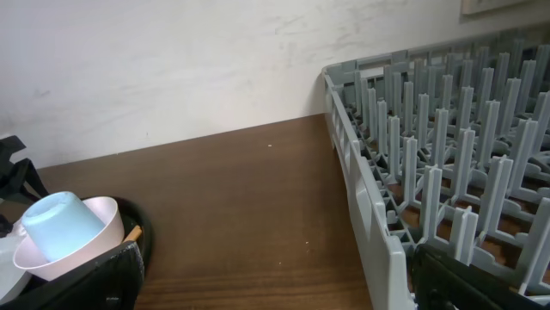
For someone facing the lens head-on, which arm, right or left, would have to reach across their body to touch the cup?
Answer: left
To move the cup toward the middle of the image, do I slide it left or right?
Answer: right
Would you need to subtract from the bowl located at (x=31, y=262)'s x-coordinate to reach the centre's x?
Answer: no
